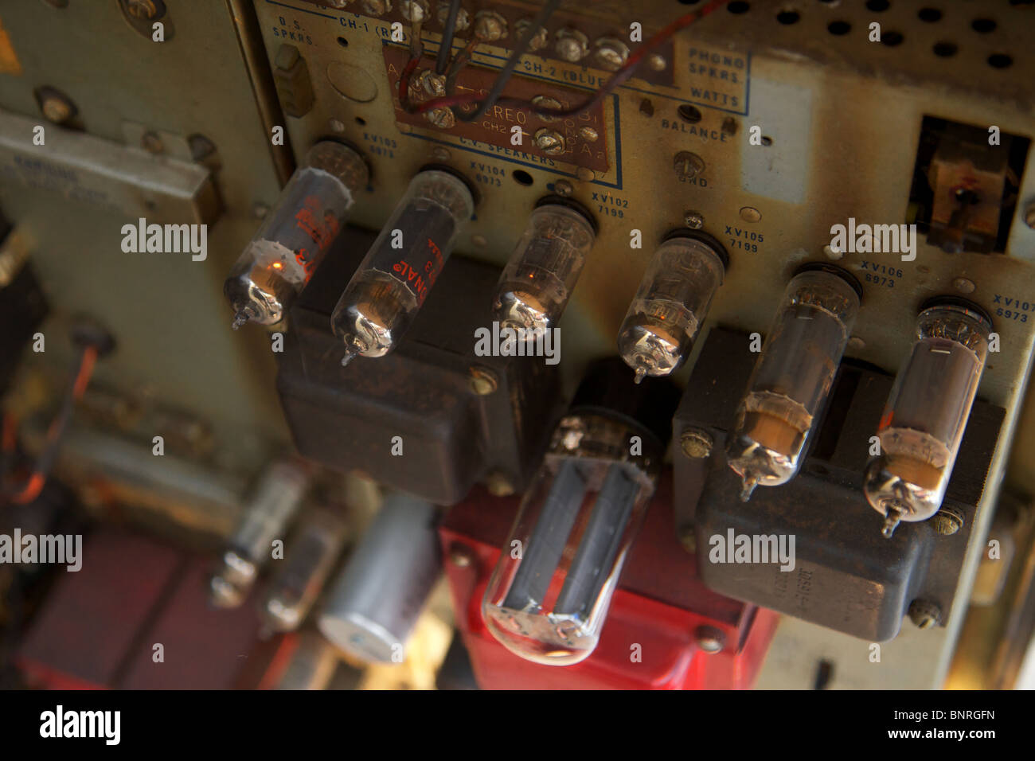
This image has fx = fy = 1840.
**How far does the camera sit from the red painted component seen at <631, 617> in millimeters?**
524 mm

**the depth at the red wire seen at <52, 429> in millimeters?**
644 mm

**Seen from the camera, which is farther off, the aluminum capacitor seen at <384, 582> or the spot at <939, 293>?**
the aluminum capacitor seen at <384, 582>

**What's the camera depth reading for the spot at <13, 286> in millimeters?**
595 mm

**How far apart, point to point, are the red painted component seen at <631, 617> and the aluminum capacitor seen at <384, 582> in millimeters?**
89 mm

**What is the distance between the camera and the spot at <93, 435> in millimeters?**
676 mm

**Tell me how far it is between the red wire seen at <52, 429> and the spot at <93, 435>. (Unit: millimeters)**
33 mm

